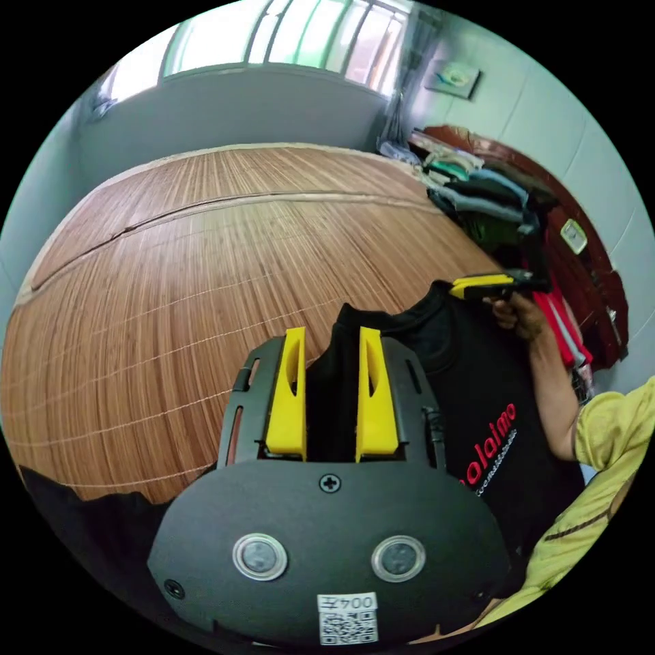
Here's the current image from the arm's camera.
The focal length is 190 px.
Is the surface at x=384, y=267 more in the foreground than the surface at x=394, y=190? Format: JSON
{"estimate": true}

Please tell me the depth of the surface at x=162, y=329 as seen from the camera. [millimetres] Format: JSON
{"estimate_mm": 205}

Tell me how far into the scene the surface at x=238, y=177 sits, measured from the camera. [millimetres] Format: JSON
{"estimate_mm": 475}

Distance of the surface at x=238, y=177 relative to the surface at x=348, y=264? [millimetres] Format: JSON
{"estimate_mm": 540}

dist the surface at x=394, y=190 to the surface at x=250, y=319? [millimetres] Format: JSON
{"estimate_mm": 873}

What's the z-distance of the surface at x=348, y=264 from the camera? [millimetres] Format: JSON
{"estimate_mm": 347}

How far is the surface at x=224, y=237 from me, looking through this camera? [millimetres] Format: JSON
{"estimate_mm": 309}

